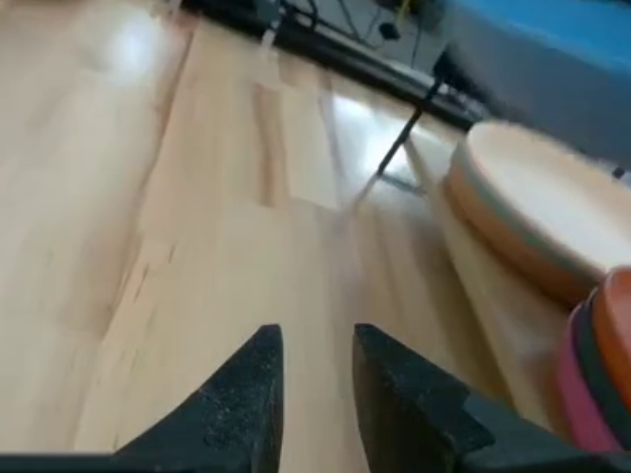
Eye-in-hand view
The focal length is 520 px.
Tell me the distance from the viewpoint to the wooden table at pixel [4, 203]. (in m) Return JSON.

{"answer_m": 0.23}

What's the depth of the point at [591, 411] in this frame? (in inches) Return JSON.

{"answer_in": 8}

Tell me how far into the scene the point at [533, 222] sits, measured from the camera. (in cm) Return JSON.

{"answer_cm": 33}

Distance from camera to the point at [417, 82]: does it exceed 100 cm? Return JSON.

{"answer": false}

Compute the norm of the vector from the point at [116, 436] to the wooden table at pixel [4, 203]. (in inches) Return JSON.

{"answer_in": 5}

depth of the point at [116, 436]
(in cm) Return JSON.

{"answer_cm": 18}

